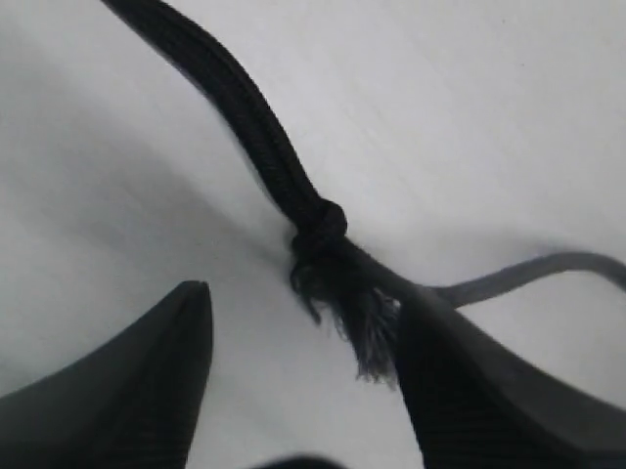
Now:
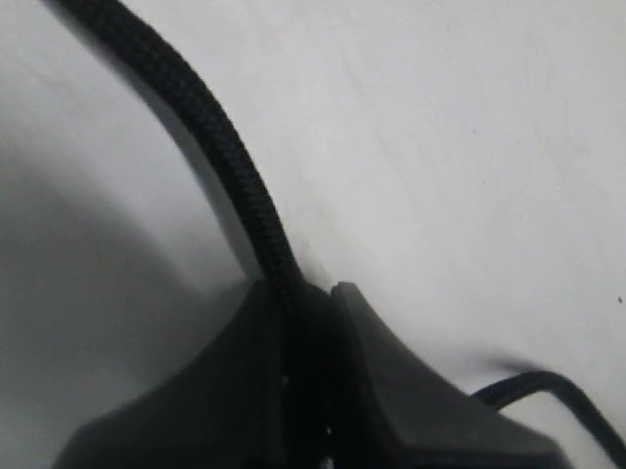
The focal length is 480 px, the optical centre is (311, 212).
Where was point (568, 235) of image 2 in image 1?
[610, 116]
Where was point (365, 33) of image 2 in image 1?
out of view
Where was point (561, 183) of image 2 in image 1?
[596, 66]
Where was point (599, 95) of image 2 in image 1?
out of view
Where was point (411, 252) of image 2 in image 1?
[447, 140]
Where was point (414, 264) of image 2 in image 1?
[451, 150]
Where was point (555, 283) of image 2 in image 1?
[601, 162]
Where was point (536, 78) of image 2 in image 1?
out of view
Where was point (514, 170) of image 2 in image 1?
[542, 59]
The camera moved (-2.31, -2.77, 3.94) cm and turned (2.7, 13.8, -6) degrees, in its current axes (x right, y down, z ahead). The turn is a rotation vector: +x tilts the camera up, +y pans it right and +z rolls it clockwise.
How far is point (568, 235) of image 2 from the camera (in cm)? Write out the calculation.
Match in image 1: (610, 116)
Lens distortion: small
With the camera's turn undone = (610, 116) rotated by (-2.7, -13.8, 6) degrees = (473, 171)
Parallax in x = 473 − 568 = -95 px
Pixels from centre = 473 − 311 = 162 px
Depth = (focal length × move right − pixels from centre × move ahead) ÷ parallax = (480 × (-2.31) − 162 × 3.94) ÷ (-95) = (-1108.8 − 638.28) ÷ (-95) = -1747.08 ÷ (-95) = 18.4 cm
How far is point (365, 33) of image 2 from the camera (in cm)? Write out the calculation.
Match in image 1: out of view, so can't triangulate
Estimated depth ≈ 13.3 cm
